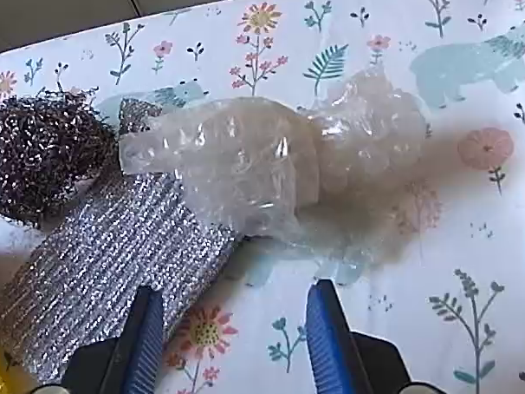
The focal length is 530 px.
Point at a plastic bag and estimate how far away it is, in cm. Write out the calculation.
Pixel: (253, 162)
Endpoints: (183, 188), (422, 141)
Size in the image = √((422 - 183)² + (188 - 141)²) = 244 px
True size ≈ 8.4 cm
Distance = focal length · true size / size in the image = 530 · 8.4 / 244 = 18.2 cm
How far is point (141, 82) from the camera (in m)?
0.284
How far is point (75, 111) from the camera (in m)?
0.229
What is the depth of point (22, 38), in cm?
108.2
